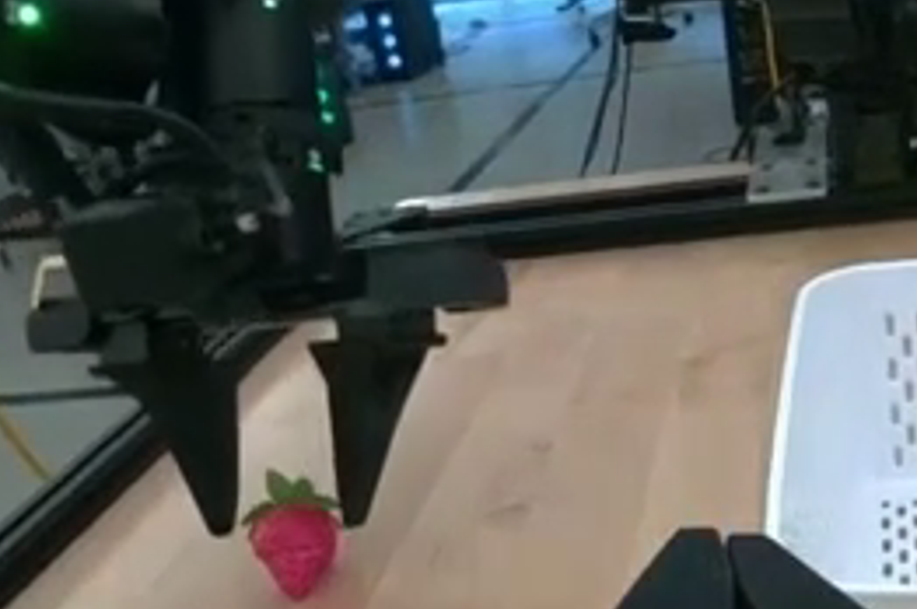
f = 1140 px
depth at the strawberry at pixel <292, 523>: 16.3 in
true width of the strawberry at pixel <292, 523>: 1.4 in
